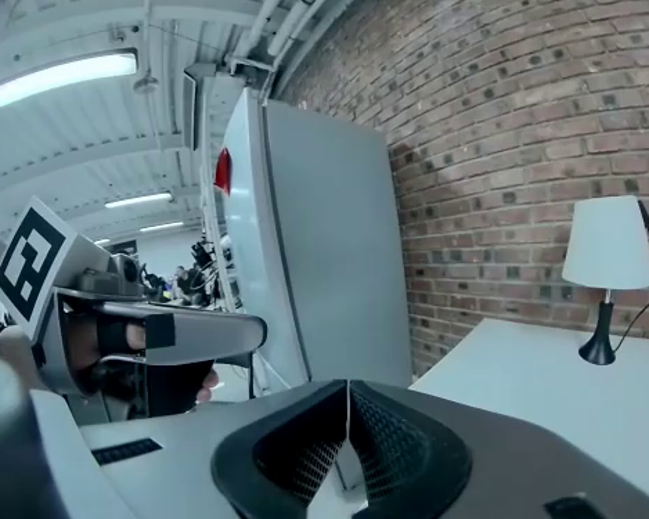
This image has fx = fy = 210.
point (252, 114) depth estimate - 19.3 inches
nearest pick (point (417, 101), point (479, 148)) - point (479, 148)
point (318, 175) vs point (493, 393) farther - point (318, 175)
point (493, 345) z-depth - 17.1 inches
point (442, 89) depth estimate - 23.0 inches
